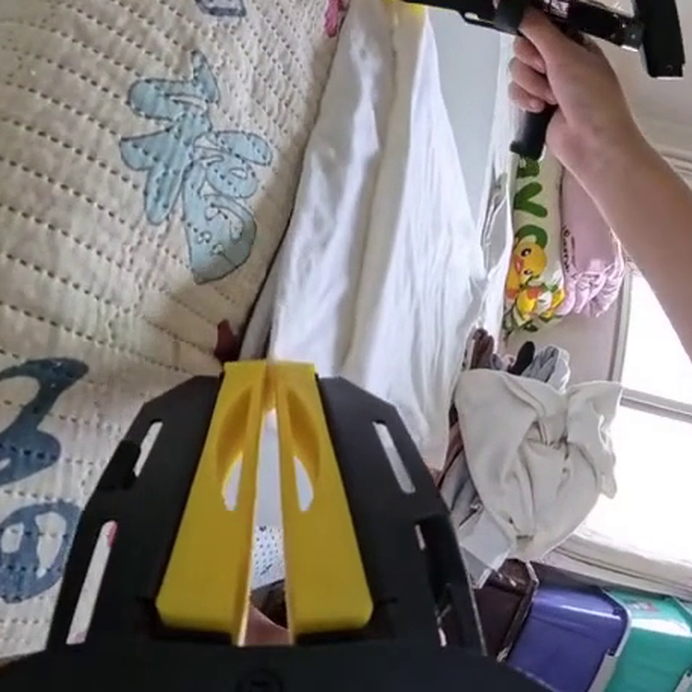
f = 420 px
- depth difference (the spot at pixel column 358, row 244 farther than the spot at pixel column 307, row 83): 47 millimetres
- closer to viewer the spot at pixel column 6, row 529 vs the spot at pixel column 534, row 207: The spot at pixel column 6, row 529
- the spot at pixel column 599, row 275 camera distance: 1357 millimetres
- the spot at pixel column 118, row 349 depth: 126 millimetres
- sensor-to-spot at pixel column 221, row 324 distance: 179 millimetres
- direct distance the spot at pixel column 358, row 244–the spot at pixel column 534, row 207: 1381 millimetres
